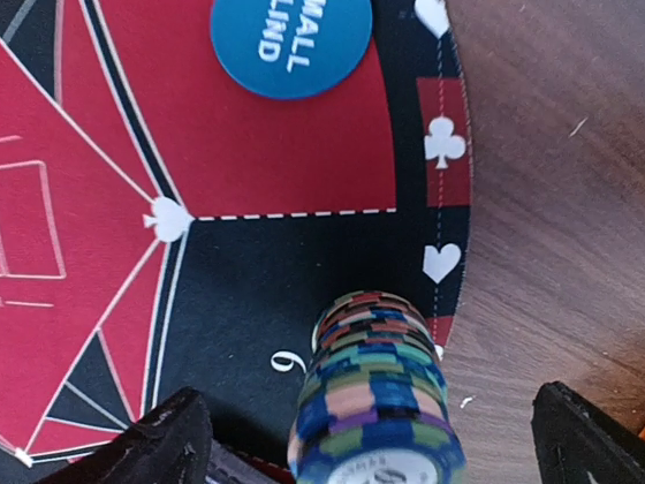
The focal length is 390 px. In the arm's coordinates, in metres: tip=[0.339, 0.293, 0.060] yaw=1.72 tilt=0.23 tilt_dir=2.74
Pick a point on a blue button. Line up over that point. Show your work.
Blue button: at (293, 14)
Going straight down, the gripper lands at: (371, 414)
Error right in the image ≈ -0.016 m
Error up in the image ≈ 0.106 m
Image right, in the arm's axes = (cos(yaw), sin(yaw)) = (cos(1.72), sin(1.72)) = (-0.149, 0.989)
Image up, in the arm's axes = (-sin(yaw), cos(yaw)) = (-0.989, -0.149)
Move = error right × image right + error up × image up = -0.016 × (-0.149, 0.989) + 0.106 × (-0.989, -0.149) = (-0.102, -0.032) m
New position = tip + move = (0.339, 0.293) + (-0.102, -0.032) = (0.237, 0.261) m
Length of the move = √((-0.102)² + (-0.032)²) = 0.107 m
Already lined up (within 0.02 m)? 0.107 ≥ 0.02, so no
